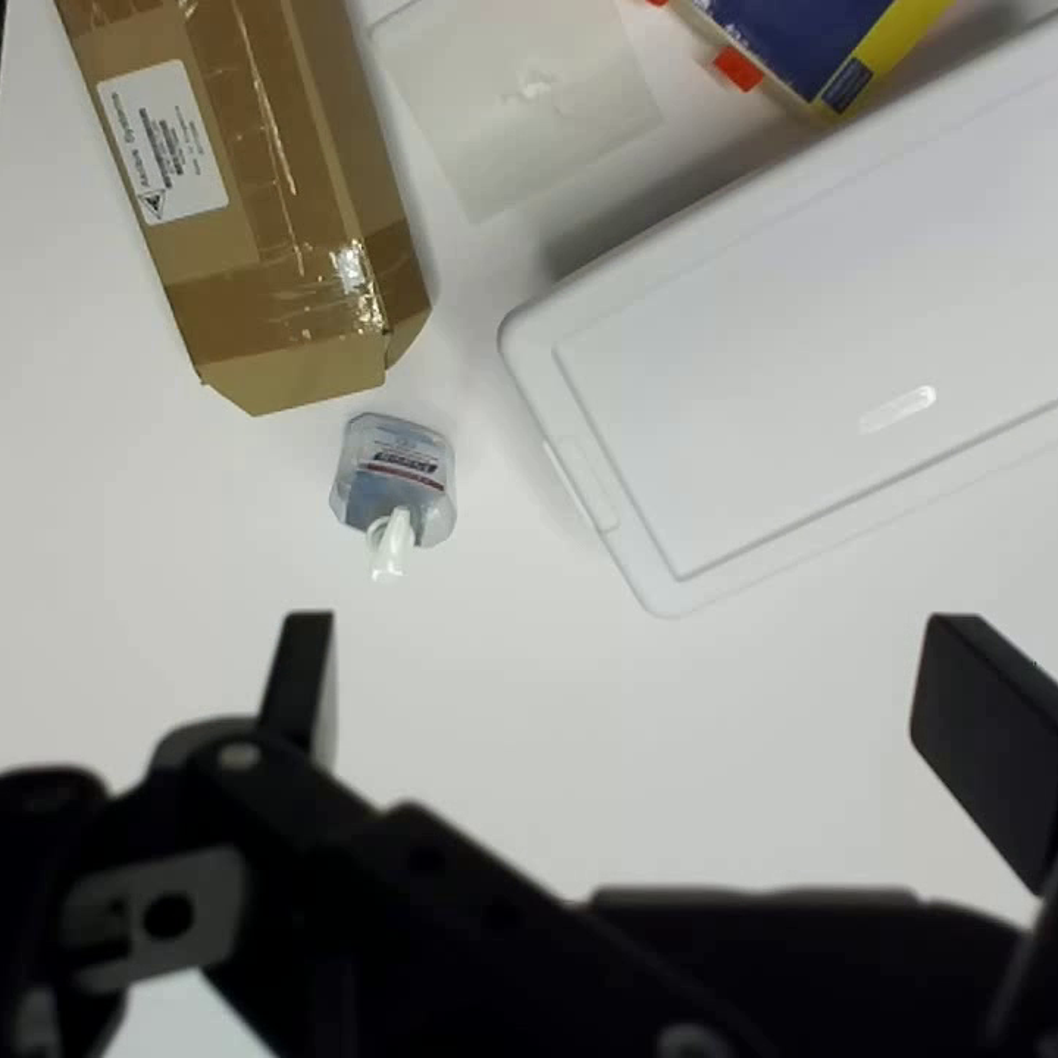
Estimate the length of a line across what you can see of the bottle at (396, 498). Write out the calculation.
Physical span ≈ 7.0 cm
Edges: (331, 498), (453, 498)
Apparent span = 453 − 331 = 122 px
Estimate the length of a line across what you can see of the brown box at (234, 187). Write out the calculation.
Physical span ≈ 14.1 cm
Edges: (138, 215), (386, 145)
Apparent span = √((386 − 138)² + (215 − 145)²) = 258 px
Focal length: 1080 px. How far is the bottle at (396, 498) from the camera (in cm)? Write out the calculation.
Depth = focal length × physical span / apparent span = 1080 × 7.0 / 122 = 62.0 cm
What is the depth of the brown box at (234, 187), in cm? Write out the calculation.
Depth = focal length × physical span / apparent span = 1080 × 14.1 / 258 = 59.0 cm
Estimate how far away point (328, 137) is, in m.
0.56
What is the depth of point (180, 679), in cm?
77.2
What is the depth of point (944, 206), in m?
0.52
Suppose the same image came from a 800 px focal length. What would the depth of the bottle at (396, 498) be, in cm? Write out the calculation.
Depth = focal length × physical span / apparent span = 800 × 7.0 / 122 = 45.9 cm
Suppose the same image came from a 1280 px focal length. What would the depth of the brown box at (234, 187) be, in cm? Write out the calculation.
Depth = focal length × physical span / apparent span = 1280 × 14.1 / 258 = 70.0 cm
